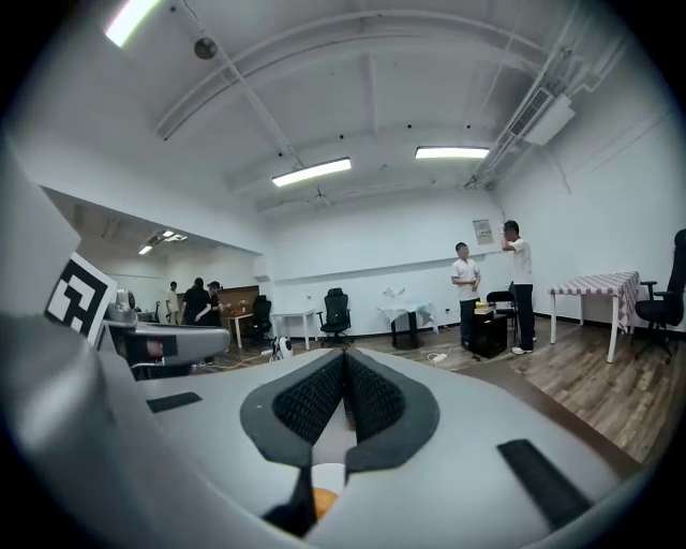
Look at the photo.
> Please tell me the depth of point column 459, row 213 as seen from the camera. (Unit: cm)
334.1
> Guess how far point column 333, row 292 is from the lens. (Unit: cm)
376.9
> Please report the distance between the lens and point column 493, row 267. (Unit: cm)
307.6
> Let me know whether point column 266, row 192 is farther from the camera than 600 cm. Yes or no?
no
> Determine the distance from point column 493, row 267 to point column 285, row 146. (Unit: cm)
511.2
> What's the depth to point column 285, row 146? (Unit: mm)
2360
